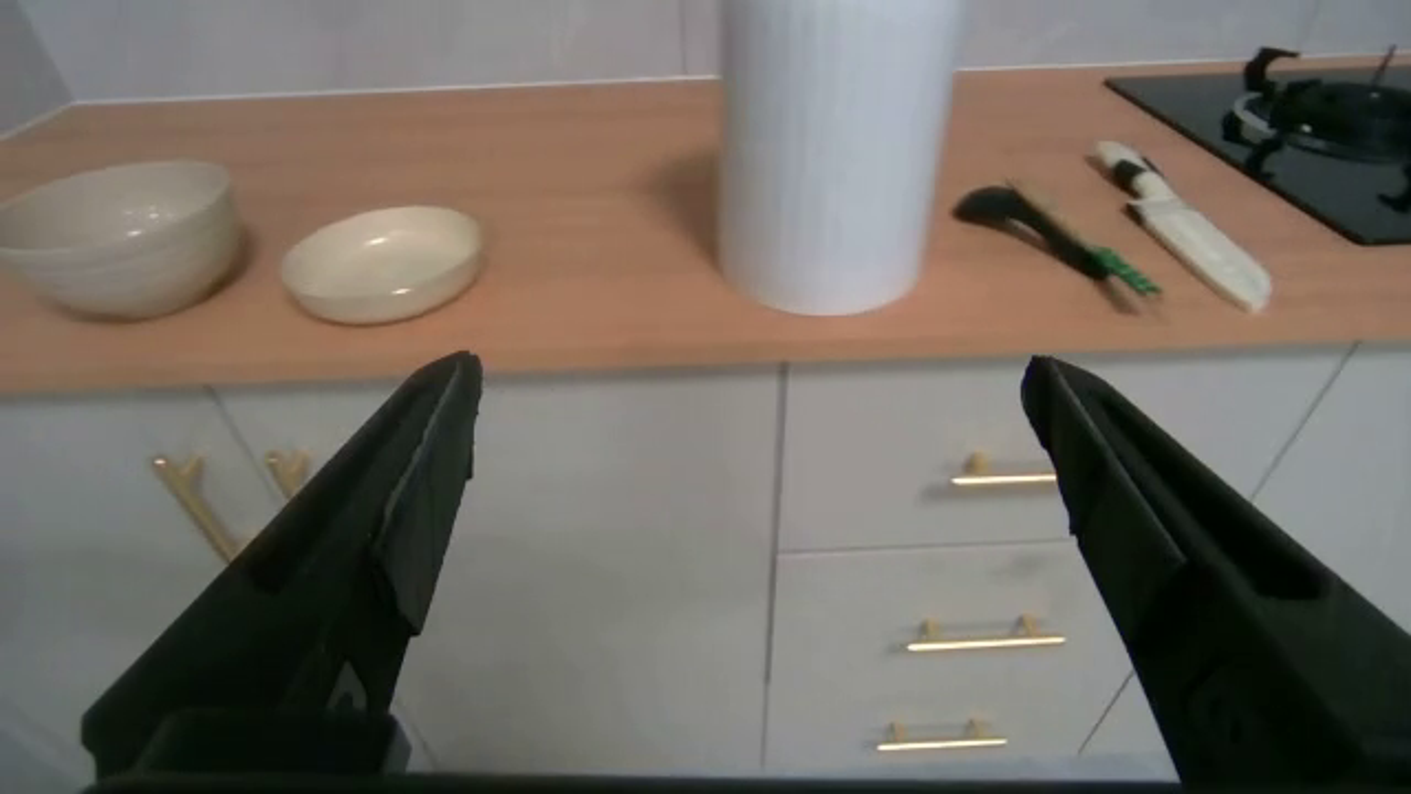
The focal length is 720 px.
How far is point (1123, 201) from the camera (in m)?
0.591
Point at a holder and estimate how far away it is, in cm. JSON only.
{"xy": [834, 144], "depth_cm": 39.2}
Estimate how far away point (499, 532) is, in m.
0.586
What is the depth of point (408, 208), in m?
0.547
